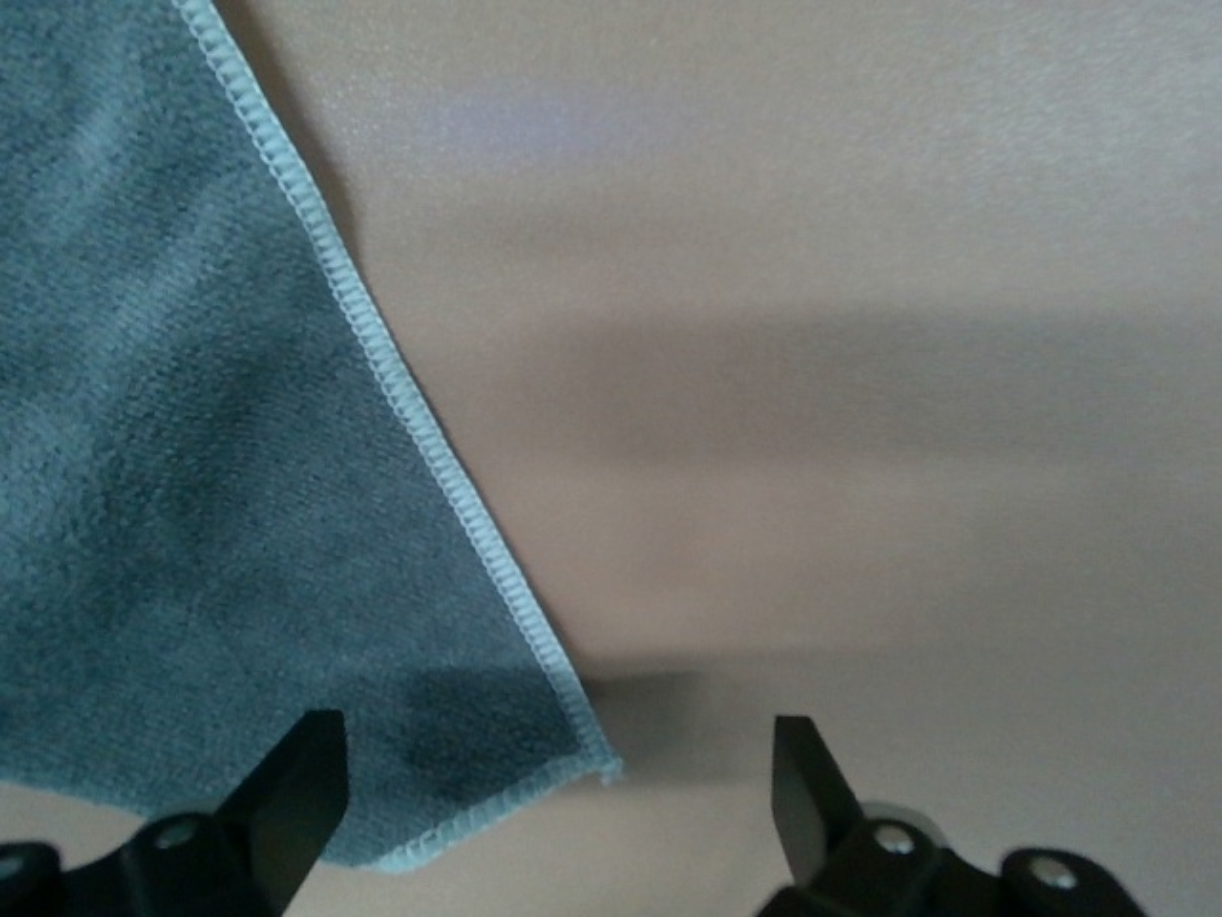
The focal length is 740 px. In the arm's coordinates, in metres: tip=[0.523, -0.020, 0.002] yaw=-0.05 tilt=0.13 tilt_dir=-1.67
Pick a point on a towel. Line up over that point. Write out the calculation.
Towel: at (249, 533)
Spot straight below the gripper: (568, 718)
Offset right in the picture ≈ -0.067 m
Offset up in the picture ≈ 0.046 m
Picture right, in the arm's axes = (cos(yaw), sin(yaw)) = (cos(-0.05), sin(-0.05)) = (0.999, -0.050)
Picture up, in the arm's axes = (-sin(yaw), cos(yaw)) = (0.050, 0.999)
Move = offset right × picture right + offset up × picture up = -0.067 × (0.999, -0.050) + 0.046 × (0.050, 0.999) = (-0.065, 0.049) m
Goal = tip + move = (0.523, -0.020) + (-0.065, 0.049) = (0.458, 0.029) m
Length of the move = √((-0.065)² + 0.049²) = 0.081 m
Lined up to begin with (within 0.02 m)? 0.081 ≥ 0.02, so no
